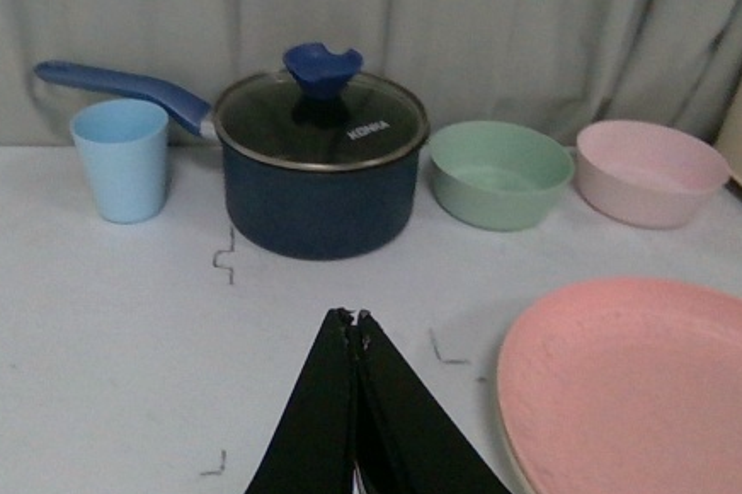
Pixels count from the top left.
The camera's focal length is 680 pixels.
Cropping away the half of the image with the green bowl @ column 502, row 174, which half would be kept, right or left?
Left.
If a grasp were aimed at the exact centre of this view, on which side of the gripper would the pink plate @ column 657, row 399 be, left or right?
Right.
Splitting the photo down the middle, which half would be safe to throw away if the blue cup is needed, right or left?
Right.
